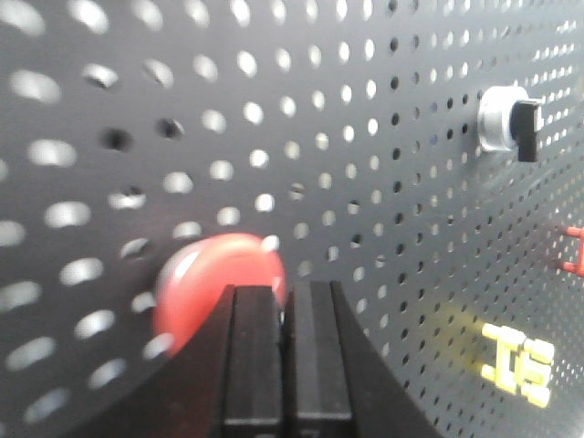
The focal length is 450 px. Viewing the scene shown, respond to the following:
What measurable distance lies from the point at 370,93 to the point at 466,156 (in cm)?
9.4

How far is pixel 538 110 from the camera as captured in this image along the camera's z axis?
0.782 ft

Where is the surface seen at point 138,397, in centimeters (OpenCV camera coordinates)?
(-2.1, 3.0, 6.8)

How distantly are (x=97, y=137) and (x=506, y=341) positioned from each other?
10.68 inches

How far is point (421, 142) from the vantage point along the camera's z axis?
0.217m

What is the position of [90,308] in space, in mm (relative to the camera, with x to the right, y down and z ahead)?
(-54, 31, 127)

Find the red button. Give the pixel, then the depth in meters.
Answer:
(205,278), 0.131 meters

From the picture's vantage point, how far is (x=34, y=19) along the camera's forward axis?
10.8cm

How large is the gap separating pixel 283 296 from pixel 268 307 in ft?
0.231

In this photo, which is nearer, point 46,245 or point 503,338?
point 46,245

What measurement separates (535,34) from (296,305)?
26.5cm

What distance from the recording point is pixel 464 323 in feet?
0.927

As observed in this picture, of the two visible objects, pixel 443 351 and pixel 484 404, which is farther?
pixel 484 404

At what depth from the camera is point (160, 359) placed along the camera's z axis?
0.145m

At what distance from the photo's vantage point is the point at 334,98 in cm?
17.2

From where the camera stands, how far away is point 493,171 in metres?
0.276

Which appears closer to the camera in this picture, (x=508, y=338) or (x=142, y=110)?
(x=142, y=110)

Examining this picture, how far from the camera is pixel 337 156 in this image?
180mm
